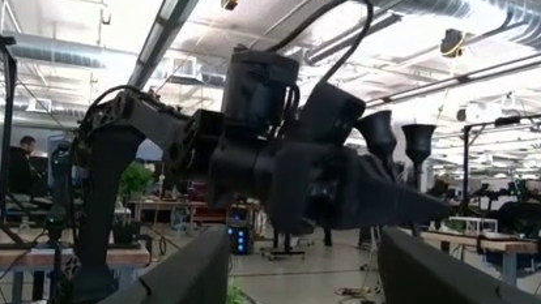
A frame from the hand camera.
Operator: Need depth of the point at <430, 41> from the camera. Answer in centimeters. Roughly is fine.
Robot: Somewhere near 447 cm.
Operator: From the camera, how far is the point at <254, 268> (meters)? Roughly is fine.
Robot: The point at <254, 268> sits about 5.57 m away.
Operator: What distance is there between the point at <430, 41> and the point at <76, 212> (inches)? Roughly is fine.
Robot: Just about 177 in.
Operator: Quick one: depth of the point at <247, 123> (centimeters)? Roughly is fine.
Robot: 39 cm or so.
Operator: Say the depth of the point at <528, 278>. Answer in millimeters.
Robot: The point at <528, 278> sits about 3681 mm away.
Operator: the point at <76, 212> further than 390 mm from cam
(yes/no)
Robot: yes
